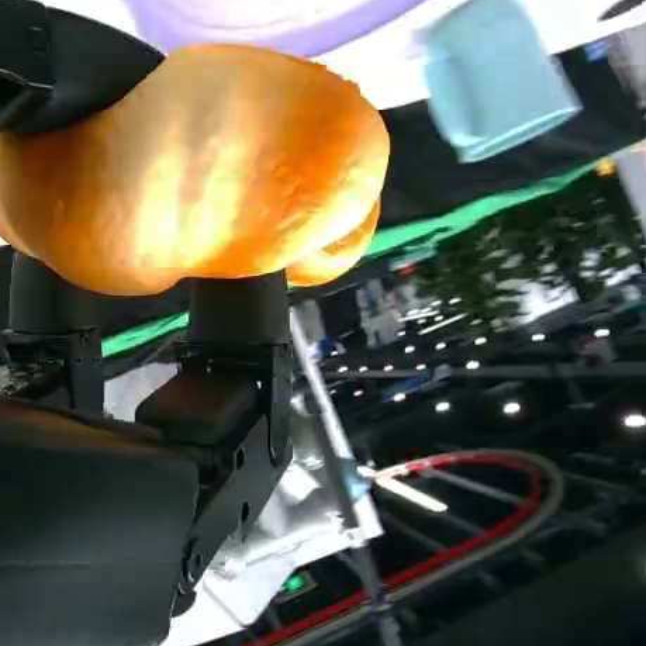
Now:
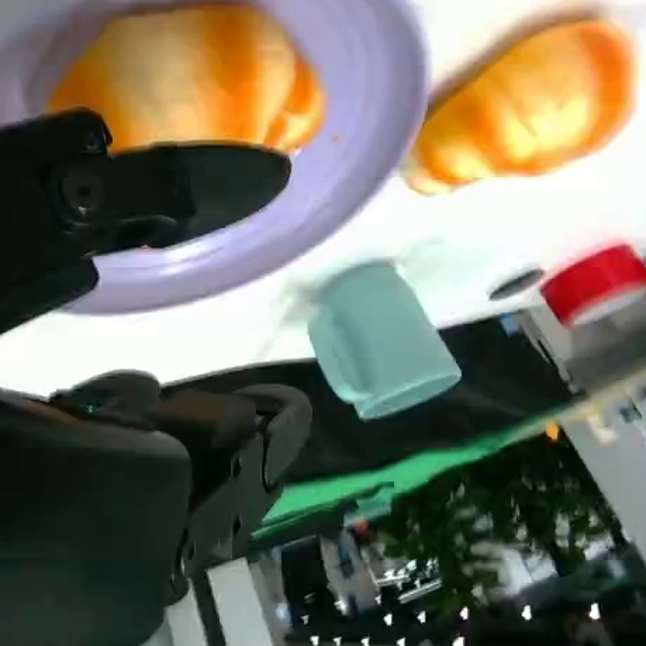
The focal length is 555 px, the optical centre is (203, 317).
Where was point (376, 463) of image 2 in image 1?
[439, 210]
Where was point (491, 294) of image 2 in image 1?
[602, 16]
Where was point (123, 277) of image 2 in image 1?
[260, 34]
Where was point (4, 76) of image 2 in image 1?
out of view
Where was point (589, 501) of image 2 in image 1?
[621, 234]
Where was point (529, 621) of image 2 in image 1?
[539, 342]
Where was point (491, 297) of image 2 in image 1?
[601, 20]
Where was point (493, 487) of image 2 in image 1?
[528, 228]
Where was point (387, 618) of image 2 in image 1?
[408, 349]
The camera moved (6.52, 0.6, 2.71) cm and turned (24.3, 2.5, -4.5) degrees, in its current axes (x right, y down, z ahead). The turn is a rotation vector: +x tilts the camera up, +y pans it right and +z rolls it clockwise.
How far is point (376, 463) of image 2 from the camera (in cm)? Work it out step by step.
In image 1: (439, 210)
Lens distortion: small
With the camera's turn undone = (439, 210) rotated by (-24.3, -2.5, 4.5) degrees = (412, 467)
Disparity in x = 412 − 376 = 36 px
Pixels from centre = 412 − 203 = 209 px
Depth = (focal length × move right − pixels from centre × move ahead) ÷ disparity = (555 × 6.52 − 209 × 2.71) ÷ 36 = (3618.6 − 566.39) ÷ 36 = 3052.21 ÷ 36 = 84.8 cm
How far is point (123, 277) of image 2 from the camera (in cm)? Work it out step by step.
In image 1: (260, 34)
Lens distortion: small
With the camera's turn undone = (260, 34) rotated by (-24.3, -2.5, 4.5) degrees = (241, 295)
Disparity in x = 241 − 123 = 118 px
Pixels from centre = 241 − 203 = 38 px
Depth = (focal length × move right − pixels from centre × move ahead) ÷ disparity = (555 × 6.52 − 38 × 2.71) ÷ 118 = (3618.6 − 102.98) ÷ 118 = 3515.62 ÷ 118 = 29.8 cm
